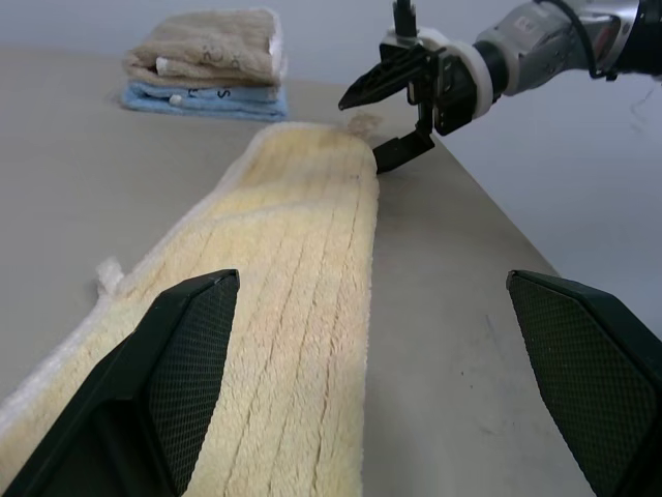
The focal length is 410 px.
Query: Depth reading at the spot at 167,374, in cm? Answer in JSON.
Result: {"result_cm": 6.4}
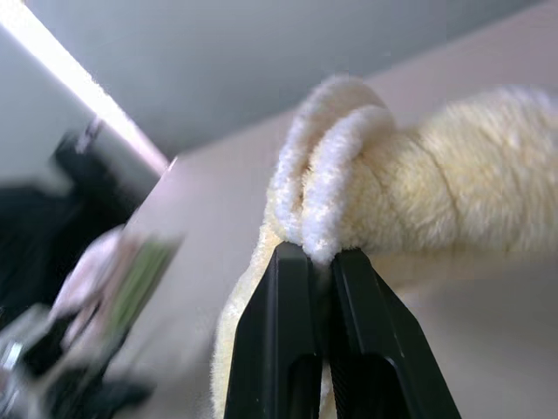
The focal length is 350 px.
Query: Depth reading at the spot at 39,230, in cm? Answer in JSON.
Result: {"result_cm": 82.3}
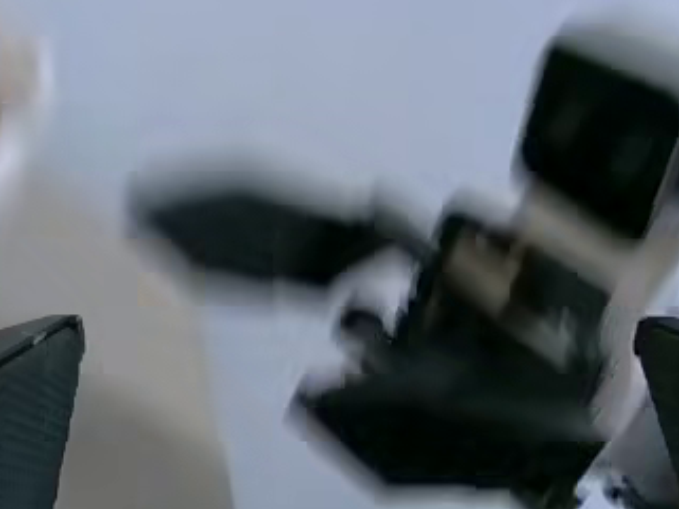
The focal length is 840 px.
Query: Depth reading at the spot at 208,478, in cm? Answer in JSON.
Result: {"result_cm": 42.1}
